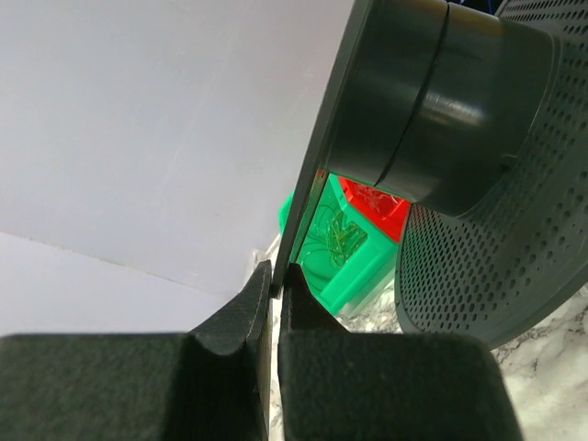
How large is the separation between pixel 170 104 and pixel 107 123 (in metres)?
0.11

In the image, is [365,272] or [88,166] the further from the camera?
[88,166]

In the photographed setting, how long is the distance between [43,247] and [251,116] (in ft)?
1.60

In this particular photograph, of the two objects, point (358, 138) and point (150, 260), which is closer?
point (358, 138)

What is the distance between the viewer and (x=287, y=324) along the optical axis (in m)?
0.08

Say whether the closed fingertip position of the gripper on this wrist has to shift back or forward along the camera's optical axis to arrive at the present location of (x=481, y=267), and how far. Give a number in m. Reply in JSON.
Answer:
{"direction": "back", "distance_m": 0.030}

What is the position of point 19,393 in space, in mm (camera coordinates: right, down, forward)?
(-23, 14, 30)

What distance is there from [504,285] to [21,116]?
2.274 feet

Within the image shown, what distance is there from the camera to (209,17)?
1.624 feet

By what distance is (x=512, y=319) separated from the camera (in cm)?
9.6

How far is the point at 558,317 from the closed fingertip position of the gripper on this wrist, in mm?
200

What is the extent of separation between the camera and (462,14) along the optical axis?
128 mm

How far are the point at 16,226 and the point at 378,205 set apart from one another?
0.69 metres

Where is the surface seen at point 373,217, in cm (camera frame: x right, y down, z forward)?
(7.6, -0.8, 35.8)

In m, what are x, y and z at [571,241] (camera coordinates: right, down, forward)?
(0.065, 0.004, 0.084)

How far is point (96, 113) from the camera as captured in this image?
56.4 centimetres

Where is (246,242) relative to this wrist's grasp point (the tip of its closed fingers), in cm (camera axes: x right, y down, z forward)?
(-9.8, 1.7, 60.6)

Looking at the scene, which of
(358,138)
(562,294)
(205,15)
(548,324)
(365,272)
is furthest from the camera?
(205,15)

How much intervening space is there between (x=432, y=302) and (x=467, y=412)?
13.0 cm

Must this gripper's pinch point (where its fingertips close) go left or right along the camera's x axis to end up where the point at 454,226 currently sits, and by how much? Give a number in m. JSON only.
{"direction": "right", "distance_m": 0.072}

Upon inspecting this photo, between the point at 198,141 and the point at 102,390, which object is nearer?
the point at 102,390

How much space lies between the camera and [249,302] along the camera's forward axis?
0.10m

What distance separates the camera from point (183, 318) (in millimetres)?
751

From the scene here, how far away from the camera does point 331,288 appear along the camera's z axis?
400 millimetres

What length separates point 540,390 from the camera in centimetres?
22.5

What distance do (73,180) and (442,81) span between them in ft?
2.23

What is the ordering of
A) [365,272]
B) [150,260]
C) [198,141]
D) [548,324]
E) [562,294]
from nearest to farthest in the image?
[562,294] < [548,324] < [365,272] < [198,141] < [150,260]
